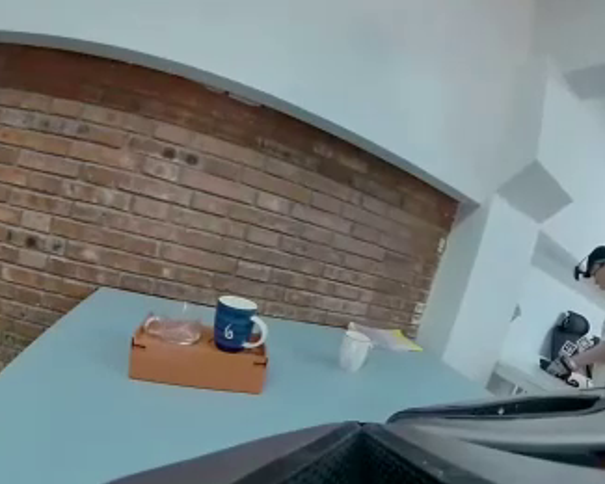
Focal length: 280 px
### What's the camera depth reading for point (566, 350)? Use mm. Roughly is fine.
978 mm

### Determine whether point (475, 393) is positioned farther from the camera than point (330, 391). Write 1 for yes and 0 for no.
1

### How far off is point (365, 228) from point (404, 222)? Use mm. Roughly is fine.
181 mm

